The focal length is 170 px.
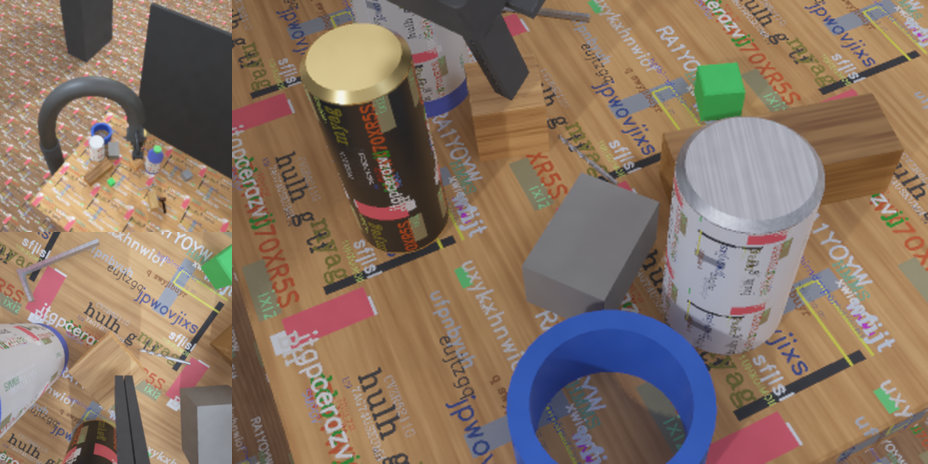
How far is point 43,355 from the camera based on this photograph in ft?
0.366

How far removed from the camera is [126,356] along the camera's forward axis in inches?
4.94

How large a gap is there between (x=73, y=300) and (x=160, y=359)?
0.345 feet

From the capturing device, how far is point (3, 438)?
0.603 ft

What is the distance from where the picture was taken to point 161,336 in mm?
167

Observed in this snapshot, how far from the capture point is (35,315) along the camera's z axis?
16.2 centimetres

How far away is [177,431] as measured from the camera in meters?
0.184

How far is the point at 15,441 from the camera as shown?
185mm

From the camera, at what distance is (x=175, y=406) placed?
0.180m

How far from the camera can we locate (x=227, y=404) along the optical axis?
0.460 feet

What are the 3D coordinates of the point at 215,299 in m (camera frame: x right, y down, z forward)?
(0.095, -0.047, 0.162)

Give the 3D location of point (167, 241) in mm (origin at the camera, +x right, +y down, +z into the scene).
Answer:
(48, -98, 153)

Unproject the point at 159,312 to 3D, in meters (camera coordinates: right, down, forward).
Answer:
(0.042, -0.035, 0.163)
